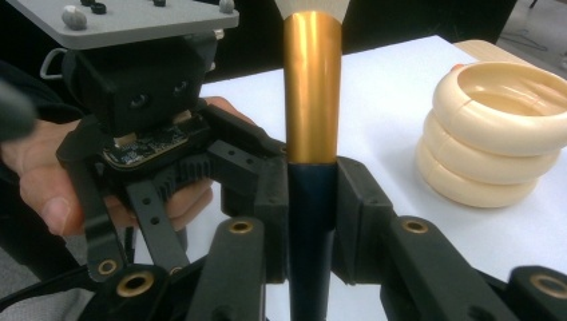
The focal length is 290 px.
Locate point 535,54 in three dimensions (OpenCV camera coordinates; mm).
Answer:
(1438, -609, 1636)

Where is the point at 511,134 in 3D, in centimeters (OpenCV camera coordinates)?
(15.8, -1.9, 19.8)

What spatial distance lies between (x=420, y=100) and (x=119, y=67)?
364 millimetres

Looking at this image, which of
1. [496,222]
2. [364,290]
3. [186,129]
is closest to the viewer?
[186,129]

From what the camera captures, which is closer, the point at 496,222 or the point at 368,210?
the point at 368,210

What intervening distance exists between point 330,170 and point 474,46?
60.9 cm

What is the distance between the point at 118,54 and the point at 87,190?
56 millimetres

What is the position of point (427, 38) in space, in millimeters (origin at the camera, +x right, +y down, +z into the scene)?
(253, -215, 503)

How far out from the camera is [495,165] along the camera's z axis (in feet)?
0.717

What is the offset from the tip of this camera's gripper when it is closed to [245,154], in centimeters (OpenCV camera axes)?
(-2.7, -1.2, 3.2)

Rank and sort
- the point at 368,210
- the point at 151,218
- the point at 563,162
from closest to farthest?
the point at 368,210 → the point at 151,218 → the point at 563,162

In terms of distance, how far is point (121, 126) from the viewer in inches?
4.89

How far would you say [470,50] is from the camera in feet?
1.713

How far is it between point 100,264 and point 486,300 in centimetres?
10.8

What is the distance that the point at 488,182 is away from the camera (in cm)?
23.1

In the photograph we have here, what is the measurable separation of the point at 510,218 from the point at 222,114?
0.262 metres

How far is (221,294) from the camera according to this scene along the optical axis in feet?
0.148

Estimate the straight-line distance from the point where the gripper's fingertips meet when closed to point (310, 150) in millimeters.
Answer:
33

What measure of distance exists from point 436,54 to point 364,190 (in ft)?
1.590

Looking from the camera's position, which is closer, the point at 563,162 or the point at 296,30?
the point at 296,30

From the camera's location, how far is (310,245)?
0.087 meters

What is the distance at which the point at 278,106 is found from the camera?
1.289ft

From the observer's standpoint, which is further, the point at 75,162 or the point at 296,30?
the point at 75,162

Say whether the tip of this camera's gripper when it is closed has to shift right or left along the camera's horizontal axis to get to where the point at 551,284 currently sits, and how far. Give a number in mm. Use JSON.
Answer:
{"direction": "right", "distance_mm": 40}

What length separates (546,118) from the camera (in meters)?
0.193

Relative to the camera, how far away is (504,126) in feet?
0.653

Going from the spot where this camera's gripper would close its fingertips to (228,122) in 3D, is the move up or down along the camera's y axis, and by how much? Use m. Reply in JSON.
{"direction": "up", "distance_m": 0.029}
